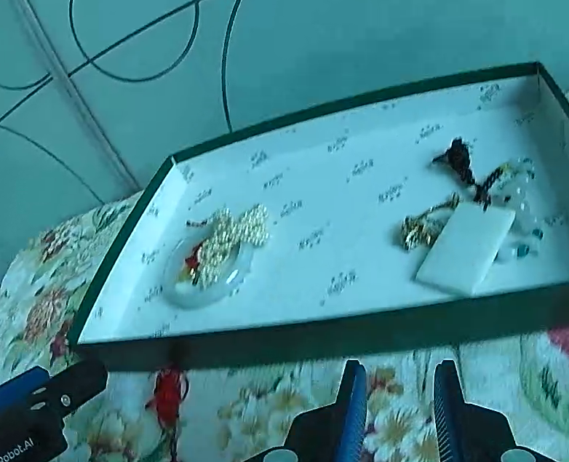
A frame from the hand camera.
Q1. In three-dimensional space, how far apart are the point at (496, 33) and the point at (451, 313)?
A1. About 278 millimetres.

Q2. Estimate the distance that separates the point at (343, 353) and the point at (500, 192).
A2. Roughly 132 millimetres.

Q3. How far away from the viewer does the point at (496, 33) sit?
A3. About 327 millimetres from the camera.

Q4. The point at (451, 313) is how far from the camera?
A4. Close to 172 millimetres.

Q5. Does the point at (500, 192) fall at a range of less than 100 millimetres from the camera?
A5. Nope

